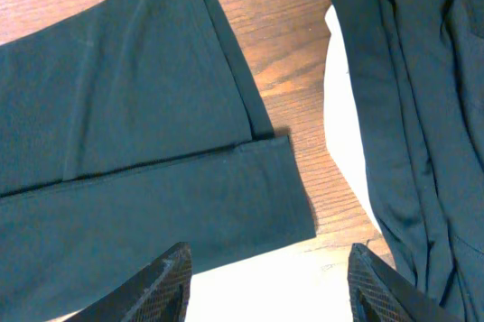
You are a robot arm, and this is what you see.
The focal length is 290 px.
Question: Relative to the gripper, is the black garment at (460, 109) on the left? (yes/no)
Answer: No

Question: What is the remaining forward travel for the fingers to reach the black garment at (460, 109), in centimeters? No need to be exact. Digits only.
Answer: 19

